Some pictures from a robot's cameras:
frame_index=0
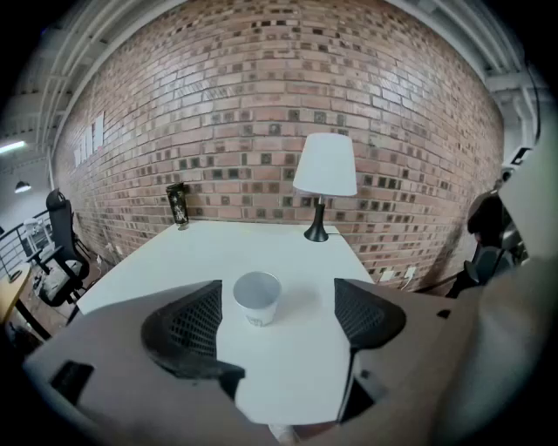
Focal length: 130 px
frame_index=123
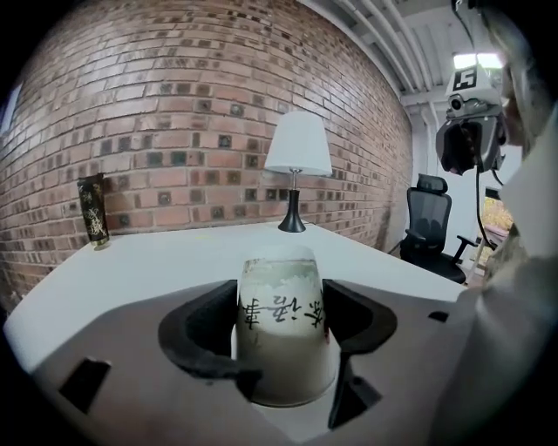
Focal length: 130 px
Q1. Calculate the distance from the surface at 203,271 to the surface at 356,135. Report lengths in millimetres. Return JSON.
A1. {"estimate_mm": 1046}

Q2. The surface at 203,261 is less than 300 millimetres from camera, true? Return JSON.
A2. {"estimate": true}

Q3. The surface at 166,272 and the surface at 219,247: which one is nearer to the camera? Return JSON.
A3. {"estimate": "surface at 166,272"}

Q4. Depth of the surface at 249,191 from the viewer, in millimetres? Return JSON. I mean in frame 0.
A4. {"estimate_mm": 579}

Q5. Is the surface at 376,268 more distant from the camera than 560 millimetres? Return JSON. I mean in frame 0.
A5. {"estimate": true}

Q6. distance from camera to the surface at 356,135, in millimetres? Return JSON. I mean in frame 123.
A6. {"estimate_mm": 708}

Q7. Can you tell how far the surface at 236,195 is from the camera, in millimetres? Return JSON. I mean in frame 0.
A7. {"estimate_mm": 587}

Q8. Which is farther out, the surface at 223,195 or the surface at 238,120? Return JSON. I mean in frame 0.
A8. {"estimate": "surface at 223,195"}

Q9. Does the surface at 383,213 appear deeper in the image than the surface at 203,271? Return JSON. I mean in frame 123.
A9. {"estimate": true}

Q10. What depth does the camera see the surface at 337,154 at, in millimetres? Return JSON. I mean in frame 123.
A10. {"estimate_mm": 651}

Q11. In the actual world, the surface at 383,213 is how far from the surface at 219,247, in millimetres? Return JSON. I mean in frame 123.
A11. {"estimate_mm": 1527}

